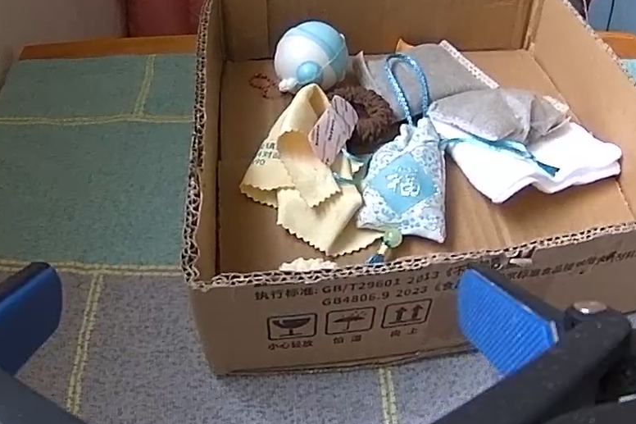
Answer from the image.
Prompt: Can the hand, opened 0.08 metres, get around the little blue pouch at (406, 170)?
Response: Yes

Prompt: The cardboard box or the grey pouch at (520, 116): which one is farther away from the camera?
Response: The grey pouch

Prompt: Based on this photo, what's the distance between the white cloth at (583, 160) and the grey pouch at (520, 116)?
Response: 0.046 metres

